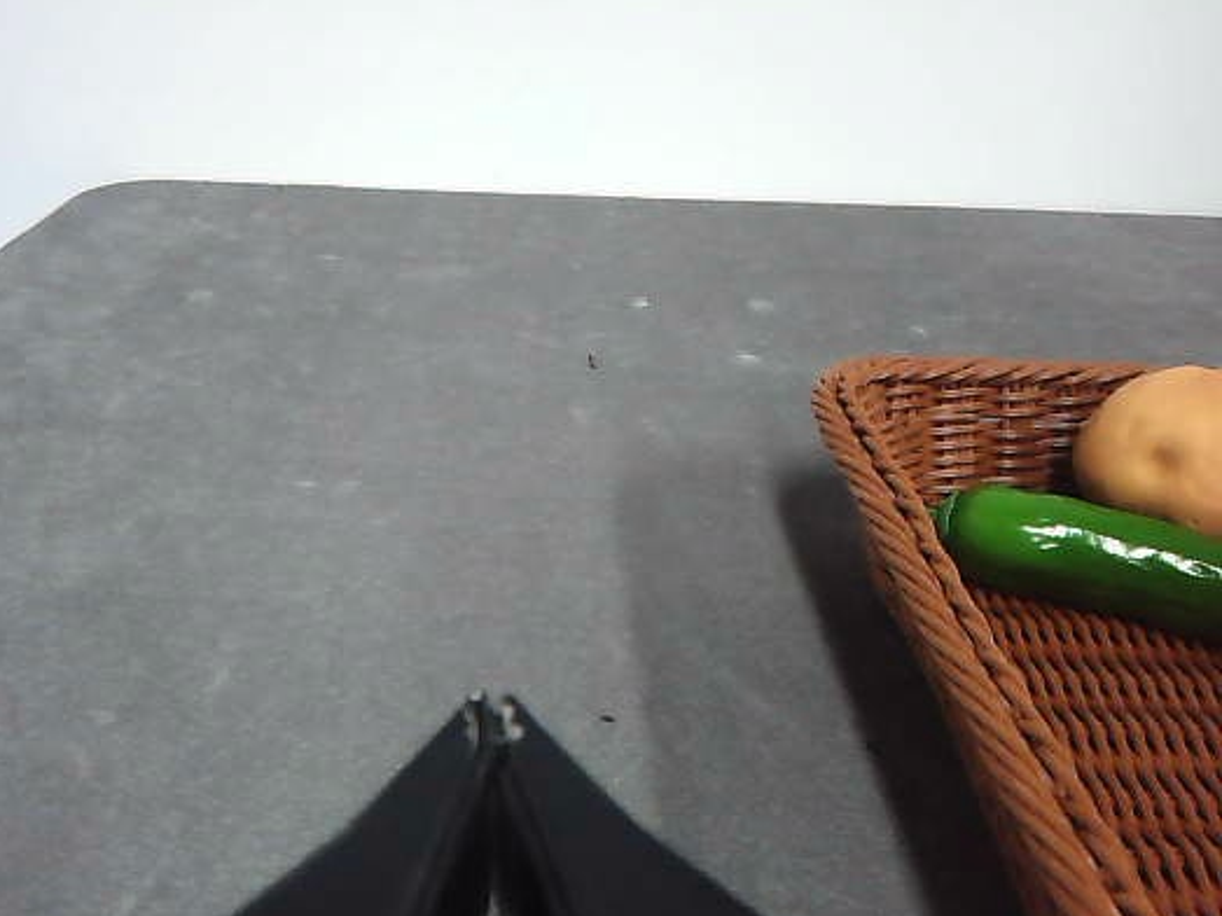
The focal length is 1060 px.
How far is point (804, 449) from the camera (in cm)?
44.8
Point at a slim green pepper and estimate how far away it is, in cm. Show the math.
Location: (1064, 550)
Opposite edges: (1070, 601), (1093, 506)
Apparent span = √((1093 - 1070)² + (601 - 506)²) = 98 px
True span ≈ 3.0 cm
Distance from the camera = focal length × true span / apparent span = 1060 × 3.0 / 98 = 32.4 cm
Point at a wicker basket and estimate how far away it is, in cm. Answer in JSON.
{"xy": [1085, 716], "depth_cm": 30.0}
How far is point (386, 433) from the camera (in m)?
0.45
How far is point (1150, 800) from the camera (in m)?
0.27
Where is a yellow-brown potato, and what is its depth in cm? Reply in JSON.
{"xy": [1153, 445], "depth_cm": 32.6}
